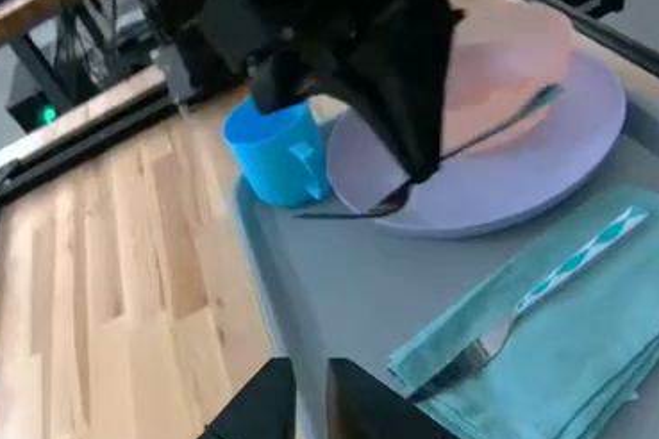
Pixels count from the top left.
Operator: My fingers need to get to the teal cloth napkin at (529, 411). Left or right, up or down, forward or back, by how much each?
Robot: Shift 15.4 centimetres to the right, 13.9 centimetres down and 21.6 centimetres forward.
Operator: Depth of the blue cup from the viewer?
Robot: The blue cup sits about 51.1 centimetres away.
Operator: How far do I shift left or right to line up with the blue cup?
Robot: My estimate is 0.4 centimetres to the left.
